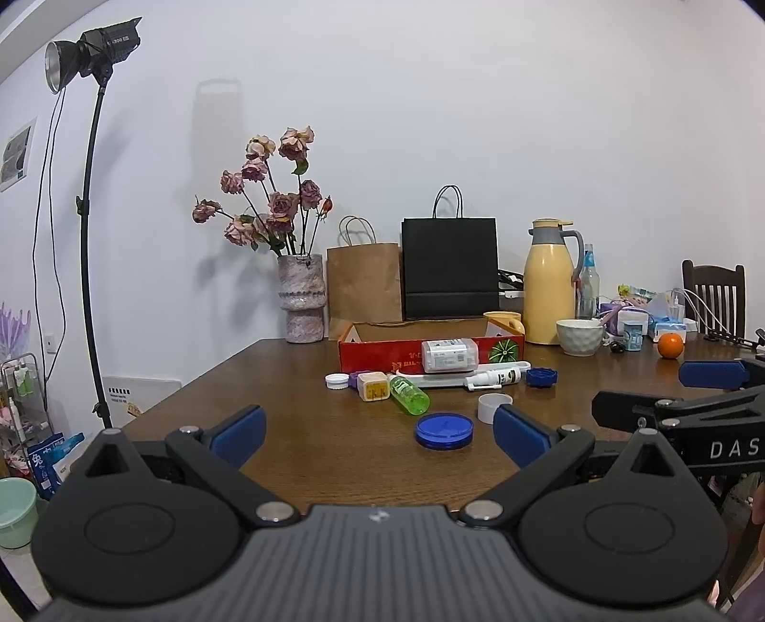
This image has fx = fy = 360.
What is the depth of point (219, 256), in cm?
103.4
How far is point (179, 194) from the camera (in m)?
1.01
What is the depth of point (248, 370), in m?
0.69
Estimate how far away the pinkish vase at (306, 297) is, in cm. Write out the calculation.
Real span: about 12.4 cm
Opposite edges: (280, 299), (326, 297)
Span in the image = sqrt((326 - 280)^2 + (299 - 297)^2) = 46 px
Depth = focal length * real span / span in the image = 360 * 12.4 / 46 = 97.0 cm
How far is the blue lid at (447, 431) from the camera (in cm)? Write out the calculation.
Real span: about 6.5 cm
Opposite edges: (414, 431), (472, 431)
Span in the image = 472 - 414 = 58 px
Depth = focal length * real span / span in the image = 360 * 6.5 / 58 = 40.3 cm
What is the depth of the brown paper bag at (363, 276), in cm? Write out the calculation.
Real span: about 20.7 cm
Opposite edges: (327, 278), (400, 275)
Span in the image = sqrt((400 - 327)^2 + (278 - 275)^2) = 73 px
Depth = focal length * real span / span in the image = 360 * 20.7 / 73 = 102.1 cm
